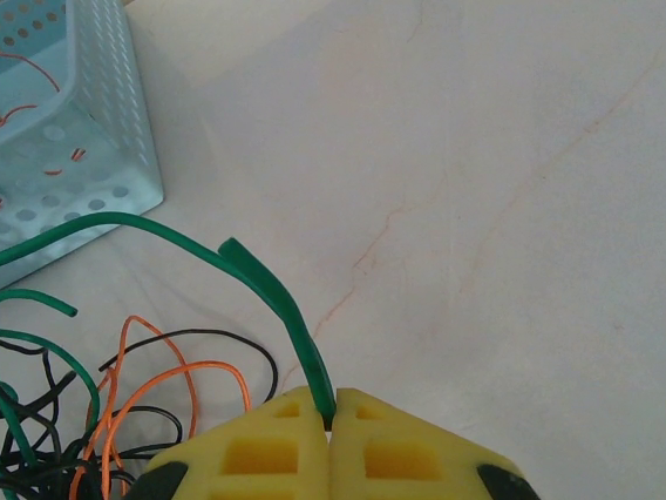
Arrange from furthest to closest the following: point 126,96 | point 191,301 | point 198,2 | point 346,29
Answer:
1. point 198,2
2. point 346,29
3. point 126,96
4. point 191,301

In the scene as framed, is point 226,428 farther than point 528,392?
No

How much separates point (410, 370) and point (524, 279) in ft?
0.181

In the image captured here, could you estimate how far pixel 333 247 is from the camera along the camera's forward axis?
209 mm

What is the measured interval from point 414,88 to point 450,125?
3.5cm

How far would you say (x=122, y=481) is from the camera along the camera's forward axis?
17.7 centimetres

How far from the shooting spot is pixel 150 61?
347 millimetres

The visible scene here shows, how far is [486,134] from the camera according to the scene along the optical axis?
0.709ft

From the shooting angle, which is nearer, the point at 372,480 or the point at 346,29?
the point at 372,480

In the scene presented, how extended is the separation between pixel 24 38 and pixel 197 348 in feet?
1.214

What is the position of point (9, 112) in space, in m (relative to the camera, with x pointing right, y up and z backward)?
(-0.262, 0.112, -0.365)

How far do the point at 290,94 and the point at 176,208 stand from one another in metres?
0.096

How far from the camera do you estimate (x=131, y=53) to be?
0.334m

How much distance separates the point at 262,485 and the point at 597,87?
8.85 inches

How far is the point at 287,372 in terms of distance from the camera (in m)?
0.185

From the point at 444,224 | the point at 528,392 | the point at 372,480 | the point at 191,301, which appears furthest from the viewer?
the point at 191,301

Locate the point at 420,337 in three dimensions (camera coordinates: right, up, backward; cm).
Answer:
(3.3, -3.3, -17.6)

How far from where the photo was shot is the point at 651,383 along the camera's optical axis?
146 mm

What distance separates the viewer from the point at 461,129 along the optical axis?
0.728 ft

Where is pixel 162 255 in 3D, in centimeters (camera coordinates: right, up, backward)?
(-8.9, -0.3, -23.9)

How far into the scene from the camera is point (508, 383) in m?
0.158

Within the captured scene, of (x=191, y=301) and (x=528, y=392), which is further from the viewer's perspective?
(x=191, y=301)

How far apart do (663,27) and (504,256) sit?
0.467 feet
